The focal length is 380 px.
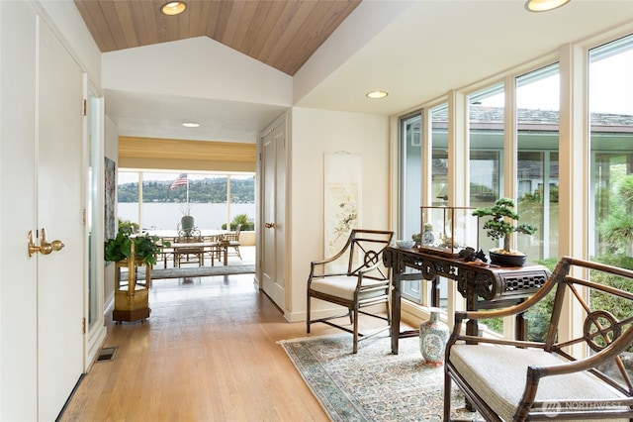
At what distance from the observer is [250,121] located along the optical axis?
449 centimetres

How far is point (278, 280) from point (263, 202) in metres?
1.19

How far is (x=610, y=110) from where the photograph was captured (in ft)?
7.05

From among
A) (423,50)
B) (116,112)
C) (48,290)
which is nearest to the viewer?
(48,290)

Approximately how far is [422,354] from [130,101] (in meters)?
3.42

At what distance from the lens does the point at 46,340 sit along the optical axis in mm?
1898

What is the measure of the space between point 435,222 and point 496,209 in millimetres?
1374

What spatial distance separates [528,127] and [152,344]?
3.36 m

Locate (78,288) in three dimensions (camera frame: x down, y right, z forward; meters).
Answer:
(0.50, -1.53, 2.45)

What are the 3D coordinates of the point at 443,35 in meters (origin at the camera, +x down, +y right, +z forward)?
(-0.98, 0.71, 2.12)

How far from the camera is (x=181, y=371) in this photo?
265 centimetres

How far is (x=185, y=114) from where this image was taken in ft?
13.7

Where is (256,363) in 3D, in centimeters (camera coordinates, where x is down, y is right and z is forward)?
(113, -44, 282)

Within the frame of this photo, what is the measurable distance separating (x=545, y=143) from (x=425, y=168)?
1242 mm

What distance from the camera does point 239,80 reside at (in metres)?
3.61

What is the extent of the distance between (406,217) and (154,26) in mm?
2910

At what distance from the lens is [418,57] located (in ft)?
8.11

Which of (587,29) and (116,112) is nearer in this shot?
(587,29)

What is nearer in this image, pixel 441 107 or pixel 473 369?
pixel 473 369

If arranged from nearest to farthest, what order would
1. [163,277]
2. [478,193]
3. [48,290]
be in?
[48,290]
[478,193]
[163,277]

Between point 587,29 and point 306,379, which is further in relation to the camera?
point 306,379

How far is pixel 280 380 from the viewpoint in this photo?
2.54m

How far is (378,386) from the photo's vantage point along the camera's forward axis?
8.01 feet
